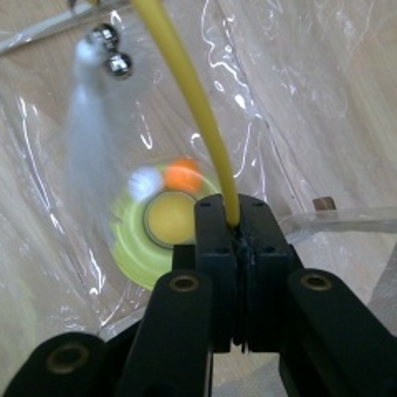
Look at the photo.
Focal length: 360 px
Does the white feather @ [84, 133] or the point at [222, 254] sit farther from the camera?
the white feather @ [84, 133]

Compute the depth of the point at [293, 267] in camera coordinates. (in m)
0.08 m

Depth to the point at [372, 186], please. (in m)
0.32 m

